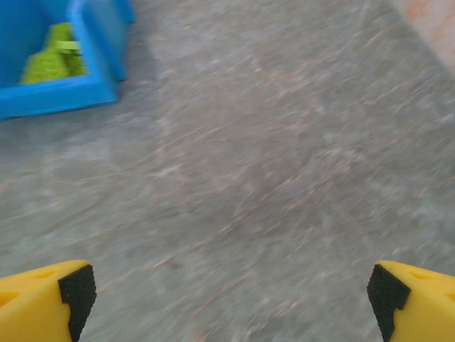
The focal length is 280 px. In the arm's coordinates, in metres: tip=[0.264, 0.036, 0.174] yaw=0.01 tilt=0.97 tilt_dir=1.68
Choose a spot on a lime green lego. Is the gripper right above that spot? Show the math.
Lime green lego: at (59, 62)
Where the gripper would land: (258, 303)
Gap right in the image: about -0.252 m
Gap up in the image: about 0.292 m
Image right, in the arm's axes = (cos(yaw), sin(yaw)) = (cos(0.01), sin(0.01)) = (1.000, 0.010)
Image up, in the arm's axes = (-sin(yaw), cos(yaw)) = (-0.010, 1.000)
Move = gap right * image right + gap up * image up = -0.252 * (1.000, 0.010) + 0.292 * (-0.010, 1.000) = (-0.255, 0.289) m
New position = tip + move = (0.264, 0.036) + (-0.255, 0.289) = (0.009, 0.325) m
Length of the move = sqrt((-0.255)^2 + 0.289^2) = 0.385 m
Lined up (within 0.02 m)? 0.385 >= 0.02, so no
